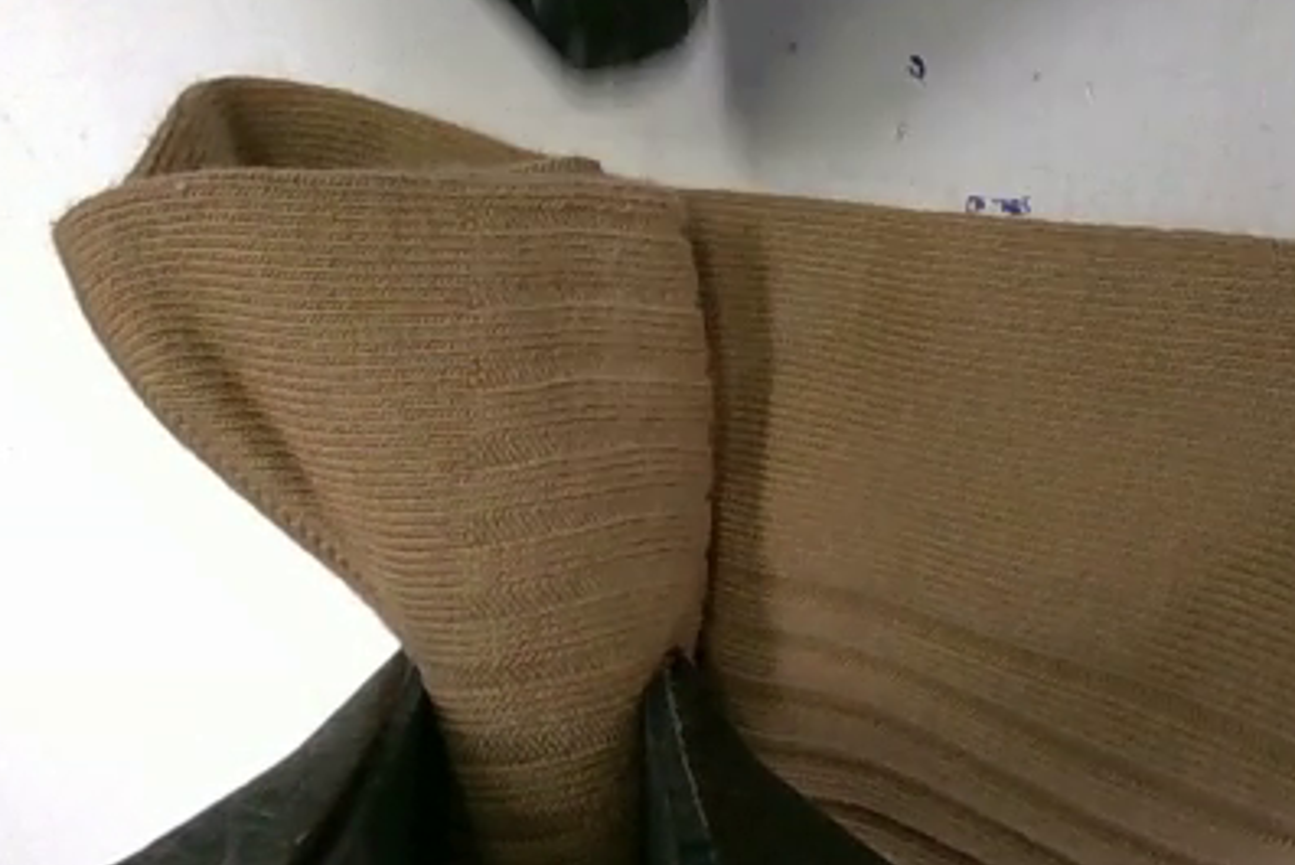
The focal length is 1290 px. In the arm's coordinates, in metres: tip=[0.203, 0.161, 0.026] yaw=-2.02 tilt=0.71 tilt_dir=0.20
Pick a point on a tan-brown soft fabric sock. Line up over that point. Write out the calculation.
Tan-brown soft fabric sock: pixel (1159, 566)
Where the gripper would land: (614, 622)
Error right in the picture ≈ 0.064 m
Error up in the picture ≈ 0.022 m
Picture right, in the arm's axes = (cos(yaw), sin(yaw)) = (cos(-2.02), sin(-2.02)) = (-0.434, -0.901)
Picture up, in the arm's axes = (-sin(yaw), cos(yaw)) = (0.901, -0.434)
Move = error right × picture right + error up × picture up = 0.064 × (-0.434, -0.901) + 0.022 × (0.901, -0.434) = (-0.008, -0.067) m
New position = tip + move = (0.203, 0.161) + (-0.008, -0.067) = (0.195, 0.094) m
Length of the move = √((-0.008)² + (-0.067)²) = 0.067 m
Already lined up (within 0.02 m)? 0.067 ≥ 0.02, so no
